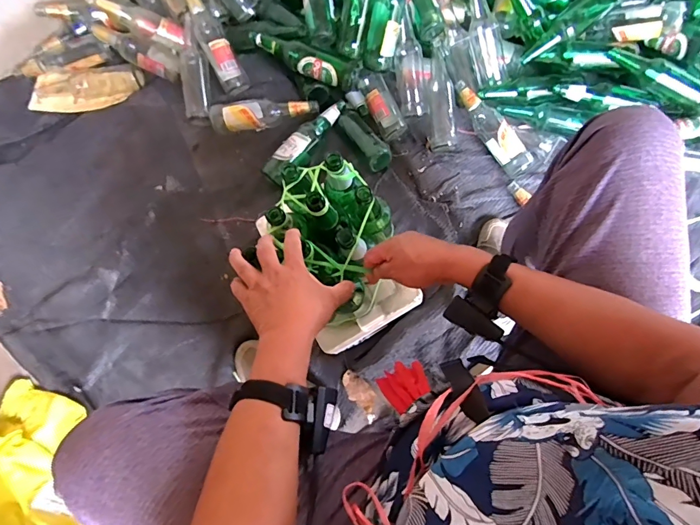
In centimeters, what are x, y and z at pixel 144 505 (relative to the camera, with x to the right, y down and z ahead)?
(-18.4, 22.0, 38.8)

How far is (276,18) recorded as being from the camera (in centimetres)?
101.3

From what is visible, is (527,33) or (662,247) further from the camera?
(527,33)

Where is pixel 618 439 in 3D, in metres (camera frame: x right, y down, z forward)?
(0.157, 0.103, 0.221)

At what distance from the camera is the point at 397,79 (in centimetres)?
100.5

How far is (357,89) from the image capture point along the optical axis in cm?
102.3

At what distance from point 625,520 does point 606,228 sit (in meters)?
0.312

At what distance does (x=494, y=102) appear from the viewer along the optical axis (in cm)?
95.4

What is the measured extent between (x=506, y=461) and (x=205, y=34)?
3.649 ft

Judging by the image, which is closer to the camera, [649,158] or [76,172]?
[649,158]

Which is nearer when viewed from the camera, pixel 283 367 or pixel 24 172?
pixel 283 367

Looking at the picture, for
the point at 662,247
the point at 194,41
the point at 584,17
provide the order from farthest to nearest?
1. the point at 194,41
2. the point at 584,17
3. the point at 662,247

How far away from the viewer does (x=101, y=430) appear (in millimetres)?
414

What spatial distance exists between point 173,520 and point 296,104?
862 millimetres

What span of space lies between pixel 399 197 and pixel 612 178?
0.565 metres

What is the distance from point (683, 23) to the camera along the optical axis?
83.6 cm

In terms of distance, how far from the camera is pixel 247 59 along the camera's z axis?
3.556ft

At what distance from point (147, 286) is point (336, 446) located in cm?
69.4

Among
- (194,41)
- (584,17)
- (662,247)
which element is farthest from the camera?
(194,41)

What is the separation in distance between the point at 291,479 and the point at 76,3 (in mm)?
1275

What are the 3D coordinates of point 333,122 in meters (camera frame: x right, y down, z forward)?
(-0.034, -0.340, 0.994)

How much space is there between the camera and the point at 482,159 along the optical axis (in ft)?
3.193

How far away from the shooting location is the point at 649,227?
0.396 metres
